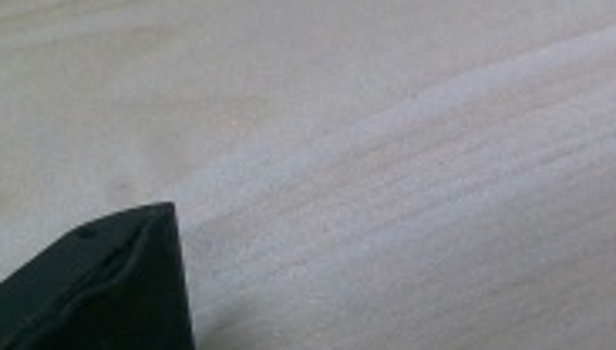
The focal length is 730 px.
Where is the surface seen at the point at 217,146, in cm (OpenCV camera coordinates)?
(-1.4, -0.5, 12.5)

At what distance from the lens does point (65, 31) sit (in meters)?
0.14

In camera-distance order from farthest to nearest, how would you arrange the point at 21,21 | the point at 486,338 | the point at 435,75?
the point at 21,21, the point at 435,75, the point at 486,338

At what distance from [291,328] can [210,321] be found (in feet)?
0.04

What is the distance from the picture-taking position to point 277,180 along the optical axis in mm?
120

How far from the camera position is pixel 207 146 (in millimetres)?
125

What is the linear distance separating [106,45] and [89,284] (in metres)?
0.07

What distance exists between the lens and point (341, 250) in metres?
0.11

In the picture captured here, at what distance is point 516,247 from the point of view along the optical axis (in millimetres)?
108

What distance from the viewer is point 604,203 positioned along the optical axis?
10.8 cm

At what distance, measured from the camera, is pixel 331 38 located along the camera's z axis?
13.1 centimetres

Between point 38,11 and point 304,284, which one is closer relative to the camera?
point 304,284

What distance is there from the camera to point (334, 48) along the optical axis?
0.13 metres

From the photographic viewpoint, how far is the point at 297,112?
0.12 m

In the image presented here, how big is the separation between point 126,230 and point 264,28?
0.06 meters

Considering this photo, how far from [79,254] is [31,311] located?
11 millimetres

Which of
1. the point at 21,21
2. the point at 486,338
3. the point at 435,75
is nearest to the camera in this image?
the point at 486,338

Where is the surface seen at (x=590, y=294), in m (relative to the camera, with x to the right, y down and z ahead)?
(0.042, 0.018, 0.103)

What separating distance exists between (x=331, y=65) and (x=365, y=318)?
45 millimetres

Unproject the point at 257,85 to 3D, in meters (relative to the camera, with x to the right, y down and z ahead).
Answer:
(-0.008, -0.015, 0.129)

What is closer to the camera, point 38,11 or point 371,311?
point 371,311

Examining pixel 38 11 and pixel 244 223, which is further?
pixel 38 11

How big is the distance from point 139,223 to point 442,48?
0.207 feet
